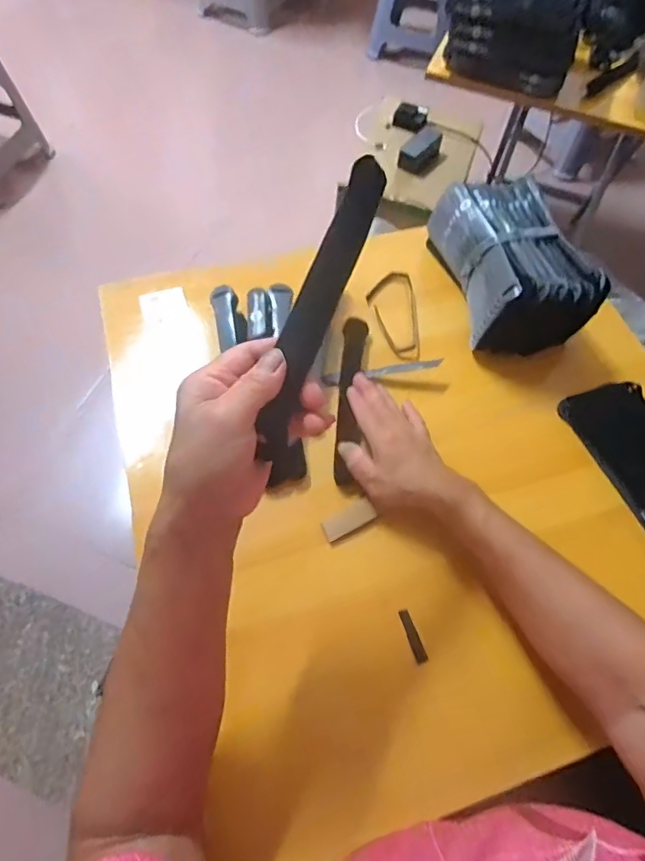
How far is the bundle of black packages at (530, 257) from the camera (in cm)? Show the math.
Endpoints: (463, 183), (536, 353)
True size ≈ 21.2 cm
Size in the image = √((536 - 463)² + (353 - 183)²) = 185 px
Focal length ≈ 530 px
Distance = focal length · true size / size in the image = 530 · 21.2 / 185 = 60.7 cm
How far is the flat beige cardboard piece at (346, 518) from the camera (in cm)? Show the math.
Endpoints: (325, 538), (373, 506)
True size ≈ 5.4 cm
Size in the image = √((373 - 325)² + (538 - 506)²) = 58 px
Distance = focal length · true size / size in the image = 530 · 5.4 / 58 = 49.3 cm
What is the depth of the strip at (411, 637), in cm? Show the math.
Endpoints: (401, 609), (423, 663)
True size ≈ 5.0 cm
Size in the image = √((423 - 401)² + (663 - 609)²) = 58 px
Distance = focal length · true size / size in the image = 530 · 5.0 / 58 = 45.7 cm
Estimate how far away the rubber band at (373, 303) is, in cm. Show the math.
Endpoints: (387, 274), (407, 361)
True size ≈ 10.6 cm
Size in the image = √((407 - 387)² + (361 - 274)²) = 89 px
Distance = focal length · true size / size in the image = 530 · 10.6 / 89 = 63.1 cm
